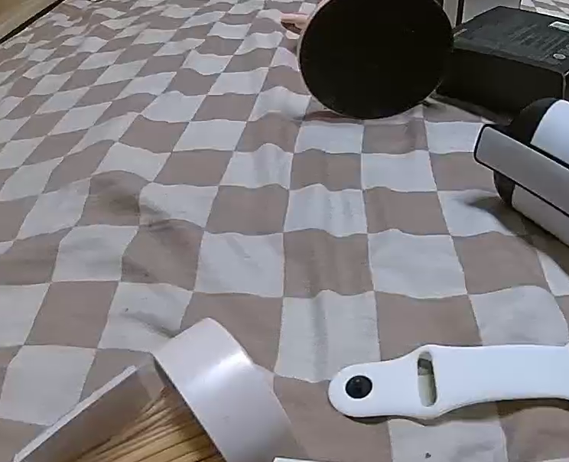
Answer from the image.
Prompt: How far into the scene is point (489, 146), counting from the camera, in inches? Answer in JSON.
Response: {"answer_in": 8.0}

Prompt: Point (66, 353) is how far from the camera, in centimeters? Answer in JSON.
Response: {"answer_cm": 17.8}

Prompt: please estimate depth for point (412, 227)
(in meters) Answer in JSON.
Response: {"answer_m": 0.213}

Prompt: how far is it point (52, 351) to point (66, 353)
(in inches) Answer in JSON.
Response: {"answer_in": 0.3}

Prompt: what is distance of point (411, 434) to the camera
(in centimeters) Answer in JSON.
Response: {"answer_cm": 13.5}

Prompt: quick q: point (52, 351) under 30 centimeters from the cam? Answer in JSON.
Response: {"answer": true}

